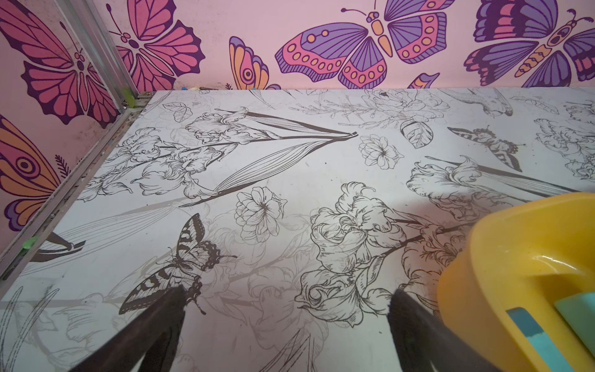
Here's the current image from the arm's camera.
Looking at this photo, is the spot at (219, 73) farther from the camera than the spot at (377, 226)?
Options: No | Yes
Yes
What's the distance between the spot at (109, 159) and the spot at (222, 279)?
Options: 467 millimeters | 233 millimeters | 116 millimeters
233 millimeters
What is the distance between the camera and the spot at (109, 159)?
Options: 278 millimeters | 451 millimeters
278 millimeters
